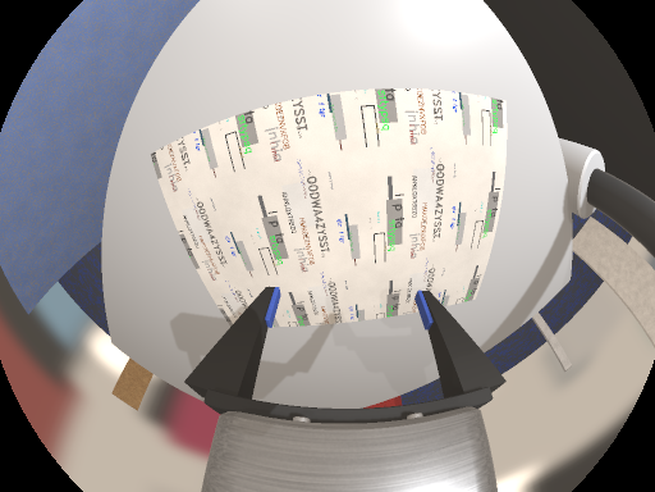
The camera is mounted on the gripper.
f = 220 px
[request] I'd like the distance from the camera to pixel (x=260, y=250). Say it as you would aloud.
[reply] Eighteen centimetres.
[request] Can you tell how far pixel (x=191, y=367) is from the camera? Say it as you would aloud.
[reply] Thirty-two centimetres.
[request] How far from the camera would you say pixel (x=184, y=176) is? Say it as you would aloud.
[reply] Fourteen centimetres.
[request] I'd like to know the distance between pixel (x=184, y=176) and pixel (x=191, y=367). Say it as you would aloud.
[reply] Thirty-eight centimetres.
[request] For my depth test, please say which of pixel (x=482, y=59) and pixel (x=536, y=223) is the farther object.
[reply] Pixel (x=536, y=223).
[request] Give me the range from the camera to pixel (x=564, y=205). Say it as you would aloud.
[reply] Fourteen centimetres.
[request] Any idea how far pixel (x=459, y=221) is from pixel (x=564, y=205)? Say it as you would aloud.
[reply] Seventeen centimetres.
